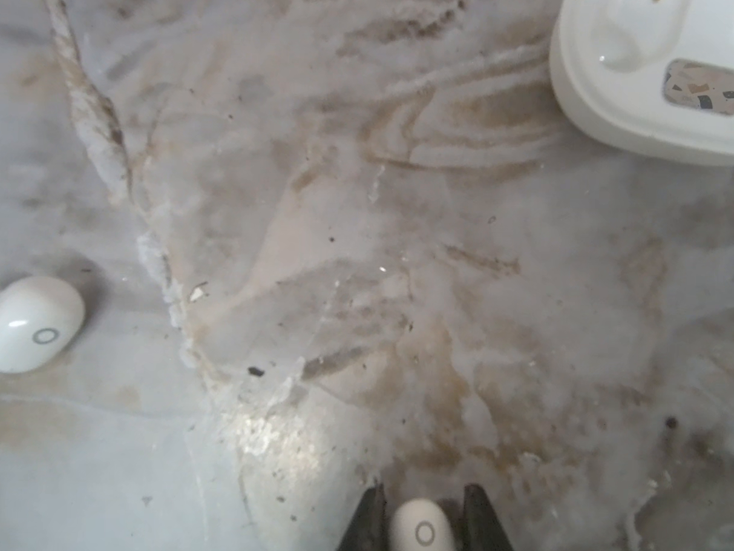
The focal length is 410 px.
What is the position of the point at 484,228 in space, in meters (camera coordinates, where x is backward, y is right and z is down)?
(-0.096, 0.029, -0.011)

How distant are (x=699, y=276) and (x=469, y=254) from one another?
2.19 inches

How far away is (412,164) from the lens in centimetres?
9.9

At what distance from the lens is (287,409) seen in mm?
103

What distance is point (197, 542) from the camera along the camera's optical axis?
4.15 inches

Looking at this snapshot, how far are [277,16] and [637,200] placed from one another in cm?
9.8

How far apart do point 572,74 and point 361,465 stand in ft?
0.311

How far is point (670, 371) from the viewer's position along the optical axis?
88mm

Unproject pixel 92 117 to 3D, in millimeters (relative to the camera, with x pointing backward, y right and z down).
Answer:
(-112, -67, -37)

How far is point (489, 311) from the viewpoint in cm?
9.6

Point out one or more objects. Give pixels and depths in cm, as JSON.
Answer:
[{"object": "table", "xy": [481, 233], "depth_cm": 9.6}, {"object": "bud", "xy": [424, 546], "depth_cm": 8.7}, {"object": "case", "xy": [696, 49], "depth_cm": 7.5}]

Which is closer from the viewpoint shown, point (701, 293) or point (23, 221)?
point (701, 293)

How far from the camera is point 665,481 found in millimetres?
88

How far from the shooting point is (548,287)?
0.307 ft

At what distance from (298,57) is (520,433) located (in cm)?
10.2

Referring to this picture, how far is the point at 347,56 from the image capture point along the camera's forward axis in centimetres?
10.3
